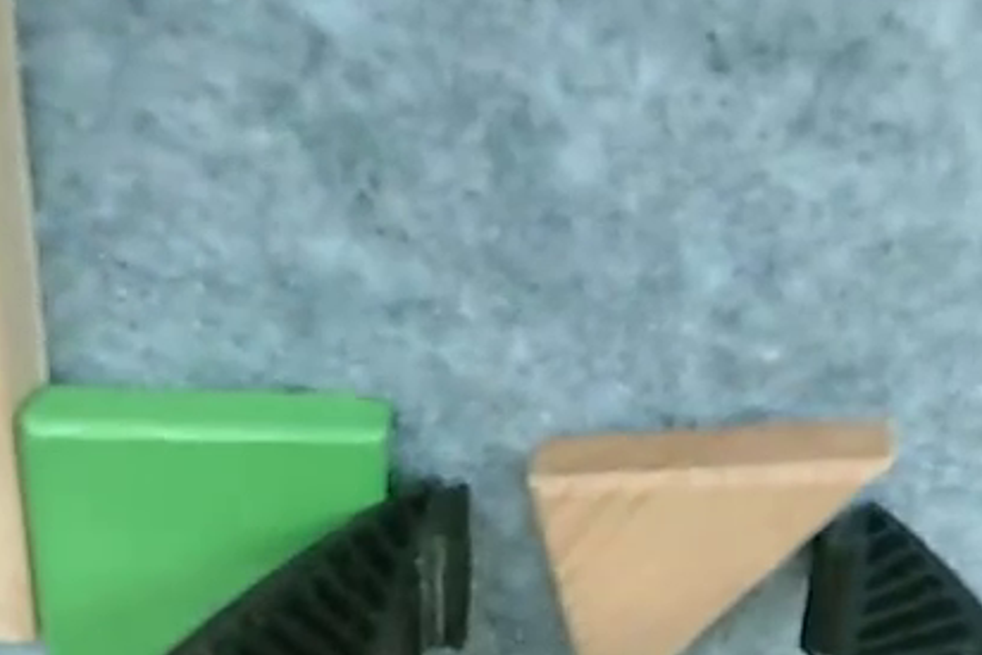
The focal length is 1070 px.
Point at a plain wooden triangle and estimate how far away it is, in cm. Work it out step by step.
Location: (663, 529)
Edge pixels: (621, 431), (756, 585)
Size in the image = sqrt((756 - 621)^2 + (585 - 431)^2) = 205 px
Physical size: about 2.2 cm
Depth = focal length * physical size / size in the image = 1070 * 2.2 / 205 = 11.5 cm
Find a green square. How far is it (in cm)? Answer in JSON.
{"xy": [201, 503], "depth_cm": 10.7}
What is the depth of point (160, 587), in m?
0.11
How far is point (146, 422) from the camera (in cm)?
10.4
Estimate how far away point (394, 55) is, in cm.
9.3
